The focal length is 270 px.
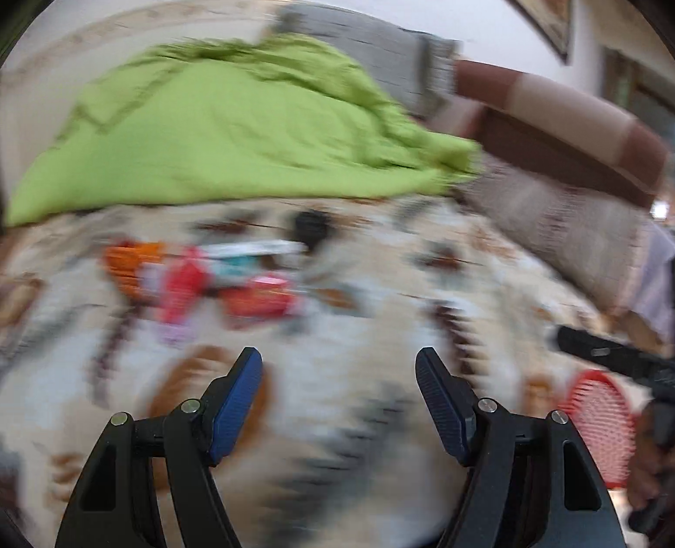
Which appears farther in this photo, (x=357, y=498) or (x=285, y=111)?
(x=285, y=111)

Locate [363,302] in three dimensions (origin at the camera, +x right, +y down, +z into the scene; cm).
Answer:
(3.0, 3.4, 31.4)

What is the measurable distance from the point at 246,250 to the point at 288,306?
0.087 metres

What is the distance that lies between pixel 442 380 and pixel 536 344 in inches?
13.05

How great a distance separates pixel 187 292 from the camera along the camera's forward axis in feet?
0.730

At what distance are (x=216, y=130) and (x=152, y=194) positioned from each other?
7.67 inches

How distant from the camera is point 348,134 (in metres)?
0.630

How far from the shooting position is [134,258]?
225 millimetres

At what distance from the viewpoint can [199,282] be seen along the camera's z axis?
230 mm

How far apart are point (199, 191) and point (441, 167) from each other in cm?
60.6

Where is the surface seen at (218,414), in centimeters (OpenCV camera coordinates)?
(-3.9, 4.6, 7.3)

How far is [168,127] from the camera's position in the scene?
0.412 m

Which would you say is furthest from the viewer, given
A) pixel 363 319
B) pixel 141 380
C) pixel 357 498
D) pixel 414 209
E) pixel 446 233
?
pixel 414 209

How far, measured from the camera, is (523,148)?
68.5cm

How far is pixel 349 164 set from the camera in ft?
2.056

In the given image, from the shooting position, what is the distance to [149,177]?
399 millimetres

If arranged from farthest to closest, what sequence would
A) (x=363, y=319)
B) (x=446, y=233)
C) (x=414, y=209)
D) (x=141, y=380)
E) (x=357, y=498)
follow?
1. (x=414, y=209)
2. (x=446, y=233)
3. (x=363, y=319)
4. (x=141, y=380)
5. (x=357, y=498)

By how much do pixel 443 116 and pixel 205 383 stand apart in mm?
1080

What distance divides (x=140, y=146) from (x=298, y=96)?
1.329ft

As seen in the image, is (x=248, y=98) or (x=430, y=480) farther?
(x=248, y=98)

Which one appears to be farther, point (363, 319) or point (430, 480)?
point (363, 319)

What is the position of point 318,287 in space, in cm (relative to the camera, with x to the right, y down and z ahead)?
(-2.3, 1.7, 32.6)

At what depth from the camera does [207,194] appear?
453 millimetres
